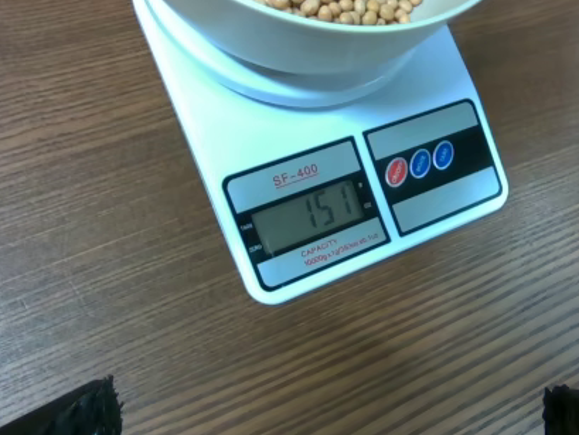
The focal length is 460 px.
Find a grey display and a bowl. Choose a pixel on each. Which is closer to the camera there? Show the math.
Grey display: pixel (322, 210), depth ≈ 21.9 cm
Bowl: pixel (293, 44), depth ≈ 15.3 cm
Comparison: 15.3 < 21.9
Closer to the camera: bowl
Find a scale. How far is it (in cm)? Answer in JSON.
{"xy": [347, 159], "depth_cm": 22.3}
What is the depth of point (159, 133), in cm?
22.1
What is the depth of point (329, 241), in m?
0.219
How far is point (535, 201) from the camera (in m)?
0.272
